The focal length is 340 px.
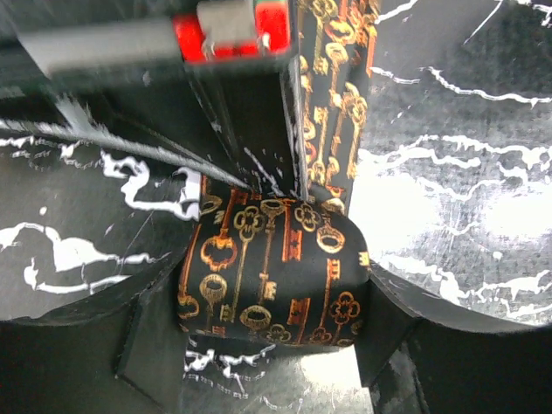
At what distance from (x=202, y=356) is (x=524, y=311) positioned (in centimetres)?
15.8

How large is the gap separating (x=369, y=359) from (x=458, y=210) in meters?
0.096

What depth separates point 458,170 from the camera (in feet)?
0.549

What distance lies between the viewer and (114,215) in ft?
0.496

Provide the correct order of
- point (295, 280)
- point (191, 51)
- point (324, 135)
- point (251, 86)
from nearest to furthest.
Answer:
point (191, 51) < point (251, 86) < point (295, 280) < point (324, 135)

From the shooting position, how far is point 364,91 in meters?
0.160

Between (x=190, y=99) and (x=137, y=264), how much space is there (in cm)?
8.8

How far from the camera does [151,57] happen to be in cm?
6.4

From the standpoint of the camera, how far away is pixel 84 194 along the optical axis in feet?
0.493

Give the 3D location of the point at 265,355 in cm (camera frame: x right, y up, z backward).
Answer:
(-0.5, -6.8, -15.4)

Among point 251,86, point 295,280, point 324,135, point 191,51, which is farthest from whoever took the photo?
point 324,135

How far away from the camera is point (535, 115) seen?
0.567 feet

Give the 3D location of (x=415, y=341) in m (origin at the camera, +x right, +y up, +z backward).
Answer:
(0.031, -0.030, -0.074)

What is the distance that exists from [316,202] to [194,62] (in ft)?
0.276

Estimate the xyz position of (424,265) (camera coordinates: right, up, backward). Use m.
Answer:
(0.071, -0.028, -0.163)

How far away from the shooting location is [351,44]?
0.514 feet

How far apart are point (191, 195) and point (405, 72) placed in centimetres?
12.0

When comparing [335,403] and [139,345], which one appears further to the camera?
[335,403]

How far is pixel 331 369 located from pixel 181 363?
7.4cm

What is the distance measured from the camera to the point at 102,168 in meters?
0.152

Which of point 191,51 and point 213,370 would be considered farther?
point 213,370

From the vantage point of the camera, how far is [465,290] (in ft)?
0.539

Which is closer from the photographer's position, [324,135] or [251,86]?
[251,86]
